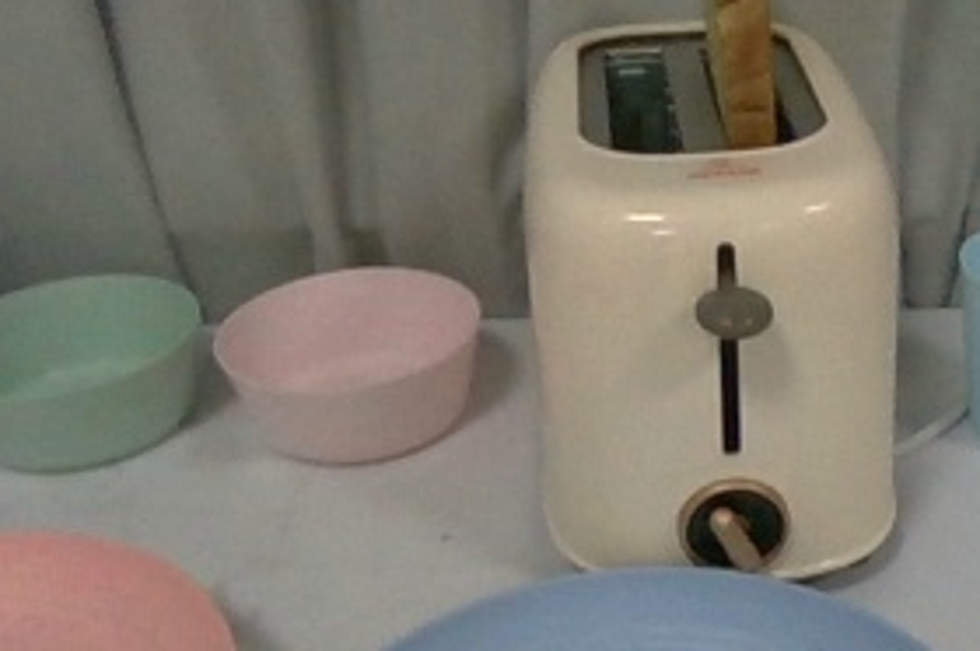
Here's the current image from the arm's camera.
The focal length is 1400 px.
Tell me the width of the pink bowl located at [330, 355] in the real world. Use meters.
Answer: 0.112 m or so.
